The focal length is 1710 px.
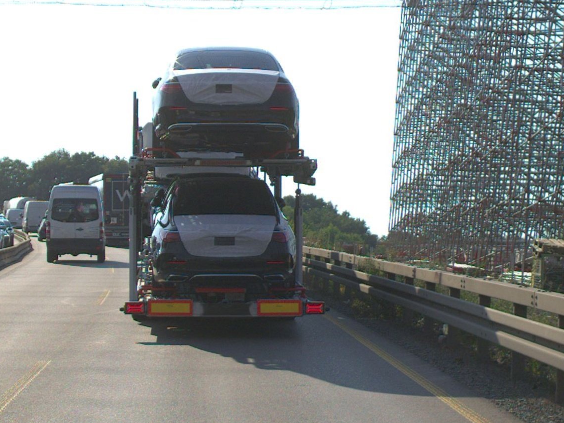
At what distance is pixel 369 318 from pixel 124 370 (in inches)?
384

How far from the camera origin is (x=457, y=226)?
7248 centimetres

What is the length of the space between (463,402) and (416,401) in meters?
0.39

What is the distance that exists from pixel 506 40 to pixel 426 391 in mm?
45889

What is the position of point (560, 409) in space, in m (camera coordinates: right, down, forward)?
(2.26, 1.60, 13.89)

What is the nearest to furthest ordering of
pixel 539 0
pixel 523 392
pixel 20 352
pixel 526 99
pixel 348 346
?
pixel 523 392 → pixel 20 352 → pixel 348 346 → pixel 539 0 → pixel 526 99

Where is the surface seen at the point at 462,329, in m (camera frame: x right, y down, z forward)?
(2.15, 1.39, 20.28)

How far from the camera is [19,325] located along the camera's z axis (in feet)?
77.1

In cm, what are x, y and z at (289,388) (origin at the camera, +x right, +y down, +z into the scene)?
(7, 159, 1540)

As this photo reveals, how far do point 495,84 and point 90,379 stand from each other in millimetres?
48085

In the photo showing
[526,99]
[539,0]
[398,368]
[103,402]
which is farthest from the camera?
[526,99]

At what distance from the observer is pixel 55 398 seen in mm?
14336

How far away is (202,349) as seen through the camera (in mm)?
20568

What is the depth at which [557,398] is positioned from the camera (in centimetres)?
1486

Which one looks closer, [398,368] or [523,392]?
[523,392]

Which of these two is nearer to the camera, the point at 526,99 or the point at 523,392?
the point at 523,392

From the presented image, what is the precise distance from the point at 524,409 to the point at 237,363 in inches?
191

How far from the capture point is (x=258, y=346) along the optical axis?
67.0ft

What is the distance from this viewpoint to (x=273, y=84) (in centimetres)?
2095

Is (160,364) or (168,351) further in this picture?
(168,351)

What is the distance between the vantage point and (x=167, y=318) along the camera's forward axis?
21.0m

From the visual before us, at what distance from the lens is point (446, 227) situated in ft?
255

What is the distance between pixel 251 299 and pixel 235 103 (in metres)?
3.20
